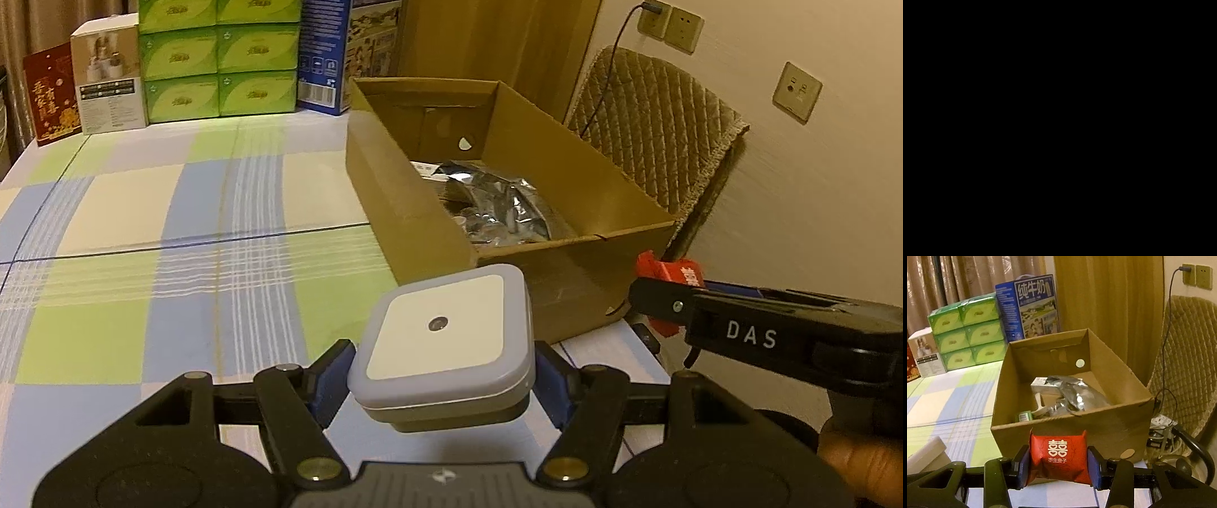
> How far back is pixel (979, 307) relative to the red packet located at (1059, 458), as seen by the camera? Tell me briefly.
My estimate is 51.4cm.
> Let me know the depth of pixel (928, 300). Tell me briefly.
Depth: 136.4cm.
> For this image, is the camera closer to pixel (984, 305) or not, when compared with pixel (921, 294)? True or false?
true
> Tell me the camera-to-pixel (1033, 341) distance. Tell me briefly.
Estimated at 52.8cm.
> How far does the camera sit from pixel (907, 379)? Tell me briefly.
It's roughly 71.7cm from the lens.
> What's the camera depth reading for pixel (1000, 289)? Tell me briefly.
That's 63.8cm.
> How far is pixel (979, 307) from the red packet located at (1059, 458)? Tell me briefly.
66.0cm
